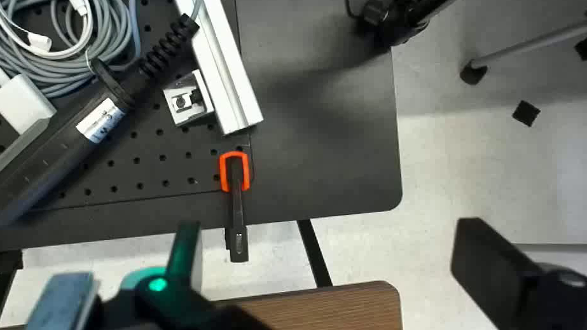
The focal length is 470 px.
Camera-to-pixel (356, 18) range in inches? 18.7
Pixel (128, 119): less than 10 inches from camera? No
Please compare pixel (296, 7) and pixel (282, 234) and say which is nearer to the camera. pixel (296, 7)
